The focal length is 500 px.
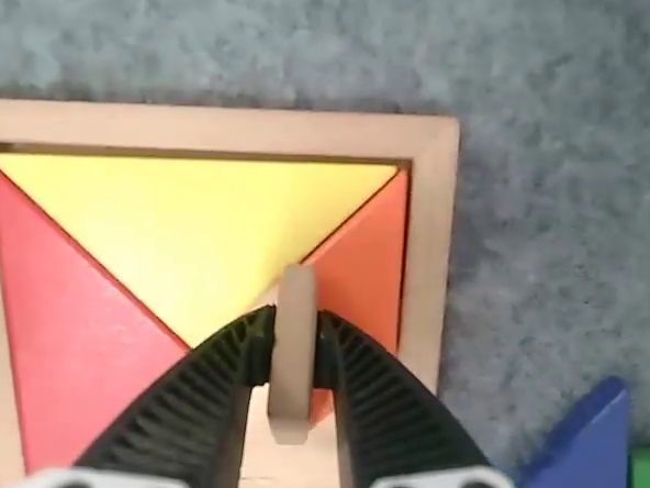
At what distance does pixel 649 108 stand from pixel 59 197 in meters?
0.14

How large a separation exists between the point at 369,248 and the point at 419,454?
50 millimetres

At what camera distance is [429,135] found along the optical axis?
0.11 m

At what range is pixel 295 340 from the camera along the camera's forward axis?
10.7 cm

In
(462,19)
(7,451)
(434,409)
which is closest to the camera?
(434,409)

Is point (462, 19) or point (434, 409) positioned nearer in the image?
point (434, 409)

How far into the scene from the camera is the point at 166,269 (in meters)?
0.12

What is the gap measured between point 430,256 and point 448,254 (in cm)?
1.1

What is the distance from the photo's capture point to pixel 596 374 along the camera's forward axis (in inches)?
5.30

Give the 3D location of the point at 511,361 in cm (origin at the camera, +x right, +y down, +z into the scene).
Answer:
(4.9, 3.1, 13.4)

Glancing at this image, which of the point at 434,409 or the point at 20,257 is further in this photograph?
the point at 20,257

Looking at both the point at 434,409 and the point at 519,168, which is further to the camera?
the point at 519,168

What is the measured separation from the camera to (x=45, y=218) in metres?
0.12

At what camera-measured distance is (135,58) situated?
0.390 ft

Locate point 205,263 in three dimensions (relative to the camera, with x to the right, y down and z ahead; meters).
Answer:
(-0.029, 0.005, 0.121)

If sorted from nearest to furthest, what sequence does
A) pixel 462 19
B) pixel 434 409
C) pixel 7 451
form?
pixel 434 409
pixel 462 19
pixel 7 451

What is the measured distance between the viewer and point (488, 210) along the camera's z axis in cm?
12.5

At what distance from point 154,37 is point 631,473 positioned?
16.5cm

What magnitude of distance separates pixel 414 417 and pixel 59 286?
9.2 centimetres

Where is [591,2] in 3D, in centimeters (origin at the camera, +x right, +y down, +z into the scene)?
(6.0, -5.4, 11.3)

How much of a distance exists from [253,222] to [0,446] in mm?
96

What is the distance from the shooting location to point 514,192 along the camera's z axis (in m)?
0.12

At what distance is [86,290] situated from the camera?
0.406 ft
